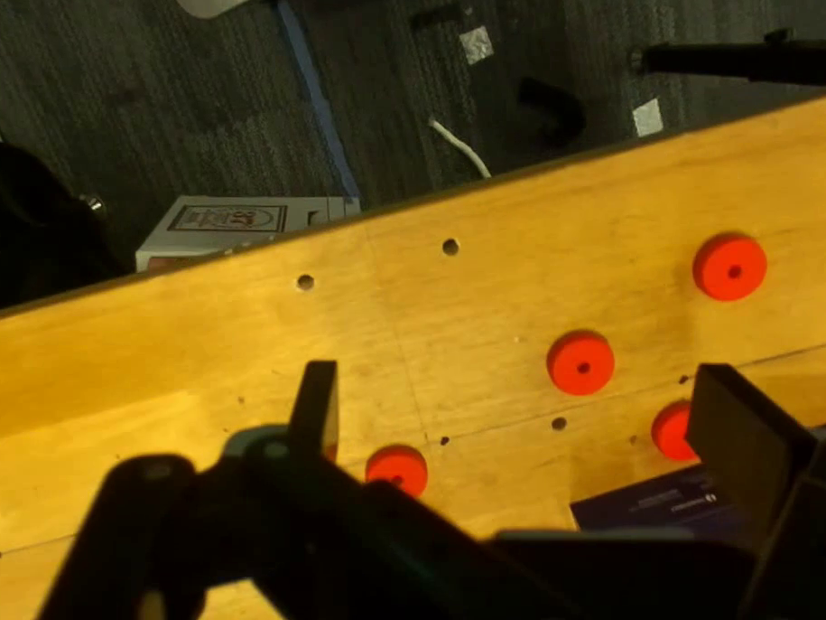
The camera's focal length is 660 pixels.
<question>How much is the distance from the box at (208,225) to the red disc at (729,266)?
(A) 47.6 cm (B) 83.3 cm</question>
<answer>B</answer>
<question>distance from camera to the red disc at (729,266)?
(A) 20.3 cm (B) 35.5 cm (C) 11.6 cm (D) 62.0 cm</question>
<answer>B</answer>
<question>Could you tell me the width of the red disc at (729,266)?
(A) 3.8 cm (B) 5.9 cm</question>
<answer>A</answer>
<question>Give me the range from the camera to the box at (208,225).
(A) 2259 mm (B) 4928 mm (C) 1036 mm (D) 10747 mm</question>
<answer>C</answer>
